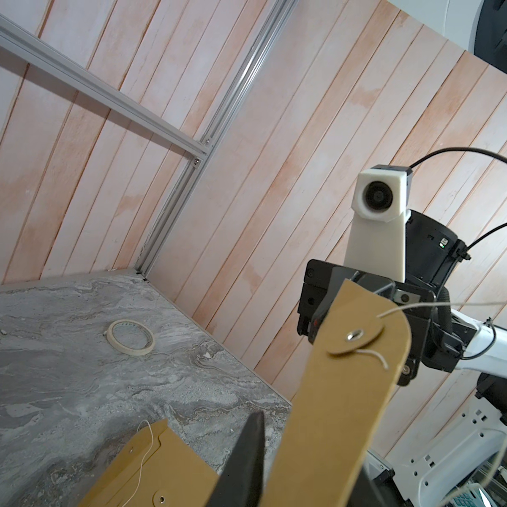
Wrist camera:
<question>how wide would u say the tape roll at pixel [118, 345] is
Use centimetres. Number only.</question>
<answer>9.4</answer>
